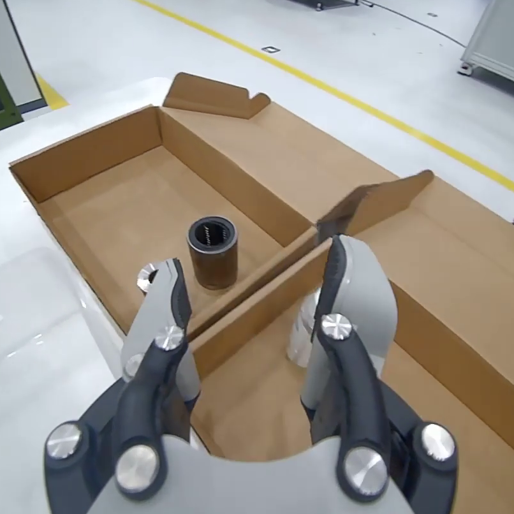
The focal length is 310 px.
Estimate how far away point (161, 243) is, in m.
0.388
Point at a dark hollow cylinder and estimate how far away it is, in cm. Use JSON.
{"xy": [212, 252], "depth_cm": 30.0}
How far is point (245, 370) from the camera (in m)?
0.305
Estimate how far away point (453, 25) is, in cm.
320.2
